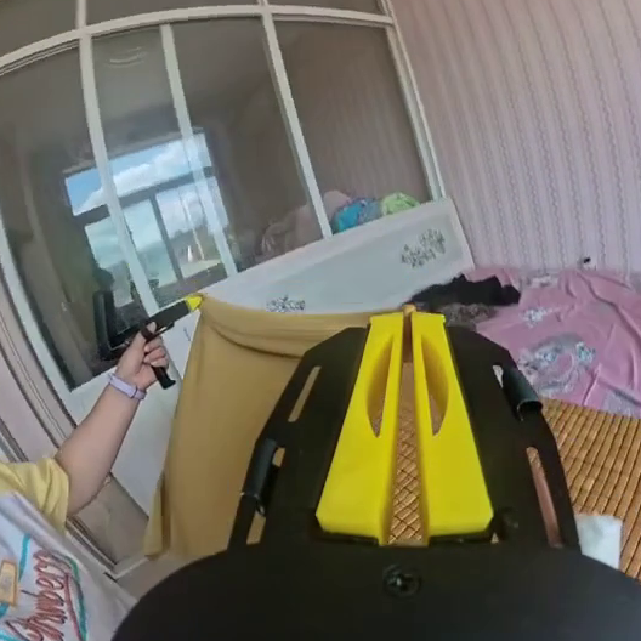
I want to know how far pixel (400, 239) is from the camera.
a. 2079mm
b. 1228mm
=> a. 2079mm
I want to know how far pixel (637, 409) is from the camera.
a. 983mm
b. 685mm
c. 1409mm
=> b. 685mm
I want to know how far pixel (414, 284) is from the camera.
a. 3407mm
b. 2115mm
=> b. 2115mm
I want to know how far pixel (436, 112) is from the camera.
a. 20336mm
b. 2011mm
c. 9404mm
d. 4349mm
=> b. 2011mm
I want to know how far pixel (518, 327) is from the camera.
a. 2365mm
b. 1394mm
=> b. 1394mm
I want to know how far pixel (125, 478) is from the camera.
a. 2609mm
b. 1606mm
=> b. 1606mm
